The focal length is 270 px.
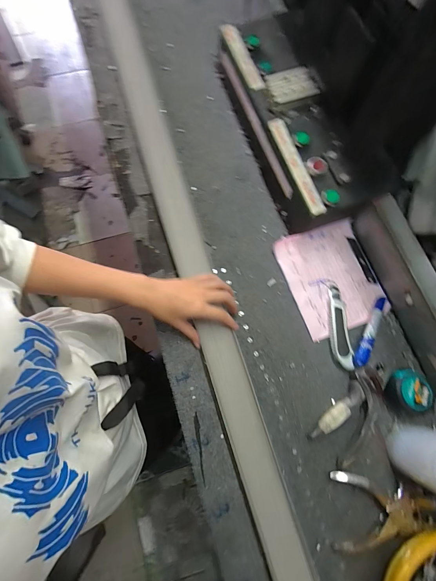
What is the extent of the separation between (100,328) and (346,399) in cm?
46.2

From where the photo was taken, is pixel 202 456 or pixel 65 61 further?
pixel 65 61

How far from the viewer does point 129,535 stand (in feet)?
3.713

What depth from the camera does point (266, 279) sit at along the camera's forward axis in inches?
19.62

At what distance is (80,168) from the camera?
1571 millimetres

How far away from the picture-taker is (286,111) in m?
0.480

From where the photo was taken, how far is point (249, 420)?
429 mm

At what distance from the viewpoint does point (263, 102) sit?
49.1 cm

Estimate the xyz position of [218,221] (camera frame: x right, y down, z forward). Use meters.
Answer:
(0.002, -0.133, 0.523)

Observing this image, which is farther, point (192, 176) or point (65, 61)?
point (65, 61)

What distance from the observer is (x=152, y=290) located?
0.404 metres

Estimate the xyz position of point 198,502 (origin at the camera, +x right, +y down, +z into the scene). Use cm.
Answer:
(-8.6, 91.9, 117.8)

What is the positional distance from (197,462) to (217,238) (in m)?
0.378

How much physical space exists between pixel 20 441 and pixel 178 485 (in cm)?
121.1

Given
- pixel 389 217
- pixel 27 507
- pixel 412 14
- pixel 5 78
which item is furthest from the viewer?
pixel 5 78

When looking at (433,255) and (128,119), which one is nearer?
(433,255)

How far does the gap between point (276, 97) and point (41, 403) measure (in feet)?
1.786

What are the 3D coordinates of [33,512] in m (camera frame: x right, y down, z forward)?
(-0.135, 0.162, 0.198)

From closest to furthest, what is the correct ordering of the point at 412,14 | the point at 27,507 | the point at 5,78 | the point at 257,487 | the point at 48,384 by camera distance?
the point at 27,507 < the point at 48,384 < the point at 412,14 < the point at 257,487 < the point at 5,78

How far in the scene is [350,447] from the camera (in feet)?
1.378

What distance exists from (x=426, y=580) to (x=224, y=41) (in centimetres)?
93.5

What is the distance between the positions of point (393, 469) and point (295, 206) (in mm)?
469

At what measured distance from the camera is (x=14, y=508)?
0.625 ft
